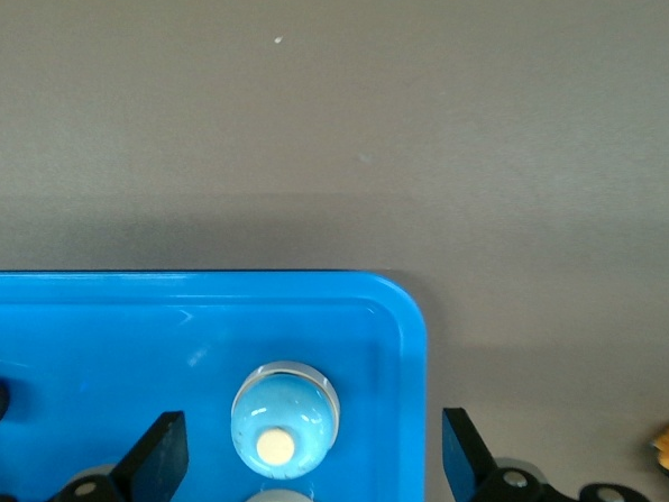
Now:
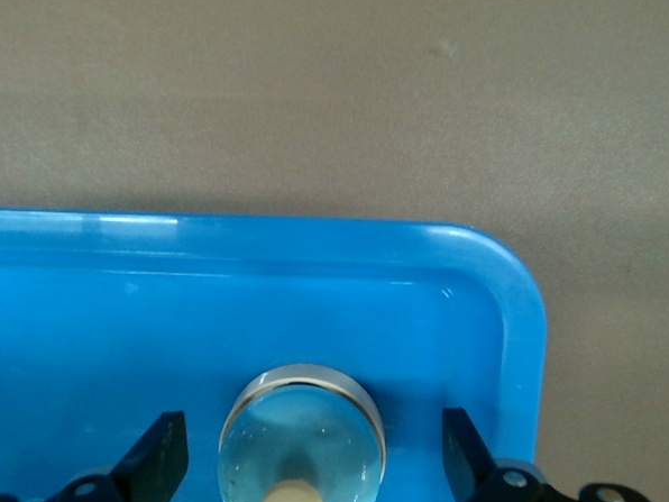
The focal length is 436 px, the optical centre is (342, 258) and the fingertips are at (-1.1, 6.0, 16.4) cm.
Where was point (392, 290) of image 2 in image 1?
[334, 311]
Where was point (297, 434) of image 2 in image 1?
[278, 404]
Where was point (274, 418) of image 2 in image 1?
[264, 395]
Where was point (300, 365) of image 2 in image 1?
[281, 361]
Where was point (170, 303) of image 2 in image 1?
[192, 324]
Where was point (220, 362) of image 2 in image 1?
[231, 360]
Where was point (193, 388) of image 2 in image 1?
[213, 377]
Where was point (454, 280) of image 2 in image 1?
[370, 304]
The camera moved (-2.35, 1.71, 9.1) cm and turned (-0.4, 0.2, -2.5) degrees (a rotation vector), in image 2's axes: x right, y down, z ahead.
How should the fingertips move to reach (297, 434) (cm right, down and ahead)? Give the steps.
In image 1: (278, 404)
Lens distortion: small
Without the rotation = (278, 404) rotated by (0.4, -0.2, 2.5) degrees = (270, 398)
Shift in y = 398 - 434 = -36 px
Pixels from centre = 398 - 258 = 140 px
Depth = (focal length * move down - pixels from centre * move ahead) / shift = (436 * 1.71 - 140 * 9.1) / (-36) = (745.56 - 1274) / (-36) = -528.44 / (-36) = 14.7 cm
Right of the camera = (x - centre x) * depth / focal length = (297 - 342) * 14.7 / 436 = -1.5 cm
Down from the camera = (y - centre y) * depth / focal length = (434 - 258) * 14.7 / 436 = 5.9 cm
From the fingertips = (right, down, depth) - fingertips = (-1.5, 5.9, 14.7) - (-1.1, 6.0, 16.4) = (-0.4, -0.1, -1.7) cm
Between the fingers? yes
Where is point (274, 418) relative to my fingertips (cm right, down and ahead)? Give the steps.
In image 1: (264, 395)
Lens distortion: small
Without the rotation = (264, 395) rotated by (0.4, -0.2, 2.5) degrees = (257, 388)
Shift in y = 388 - 418 = -30 px
Pixels from centre = 388 - 258 = 130 px
Depth = (focal length * move down - pixels from centre * move ahead) / shift = (436 * 1.71 - 130 * 9.1) / (-30) = (745.56 - 1183) / (-30) = -437.44 / (-30) = 14.6 cm
Right of the camera = (x - centre x) * depth / focal length = (274 - 342) * 14.6 / 436 = -2.3 cm
Down from the camera = (y - centre y) * depth / focal length = (418 - 258) * 14.6 / 436 = 5.4 cm
From the fingertips = (right, down, depth) - fingertips = (-2.3, 5.4, 14.6) - (-1.1, 6.0, 16.4) = (-1.2, -0.6, -1.8) cm
Between the fingers? yes
